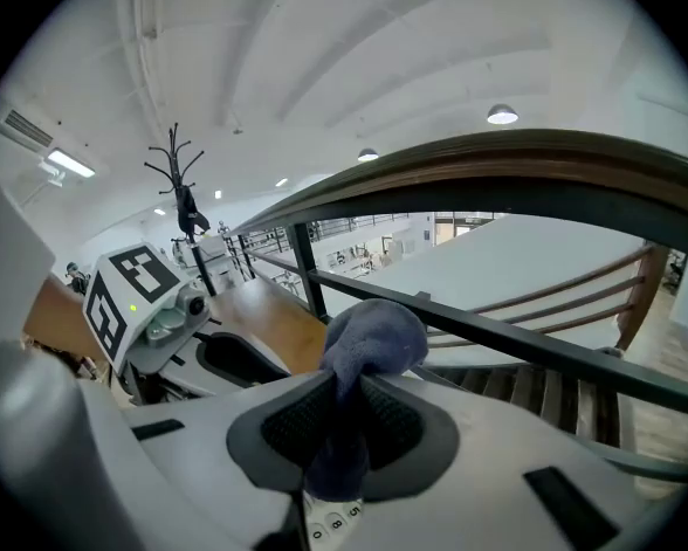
Estimate depth: the point at column 316, row 192. Measure in m.
0.335 m

What is the depth value of the cloth seen at column 372, row 337, in m?
0.106 m

How far from the camera would you say the dark railing seen at column 495, row 331 is, in m?
0.186 m

Report the depth value at the point at column 341, row 386. Measure in m.
0.094 m

Tell me which of the point at column 269, row 358 and the point at column 294, row 201 is more distant from the lens.
the point at column 294, row 201

